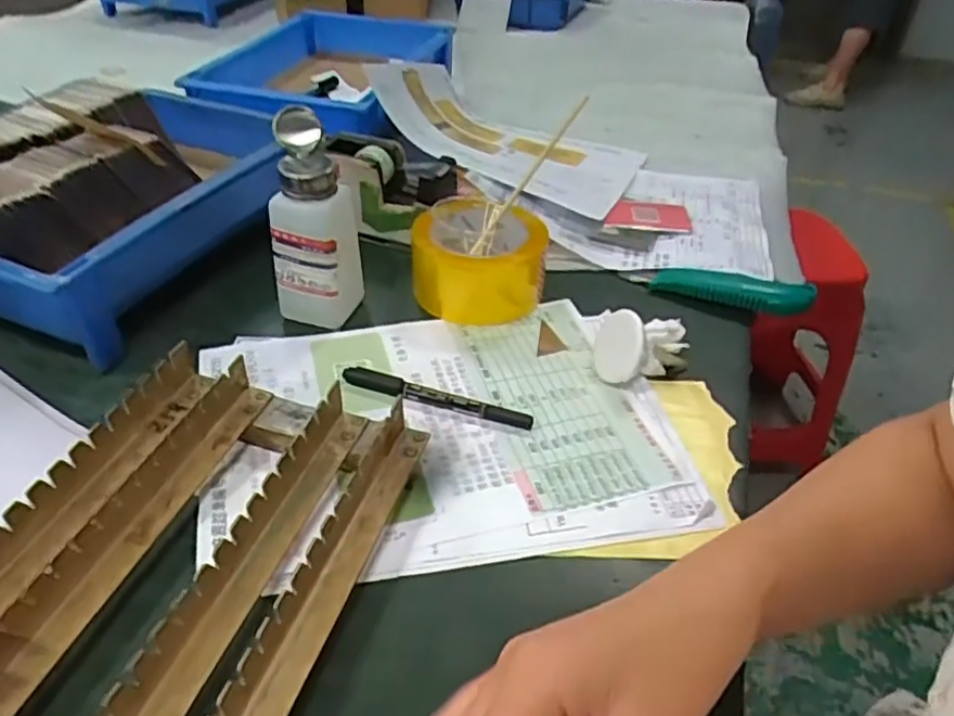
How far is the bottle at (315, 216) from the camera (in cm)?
51.8
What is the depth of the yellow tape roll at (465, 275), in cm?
57.9
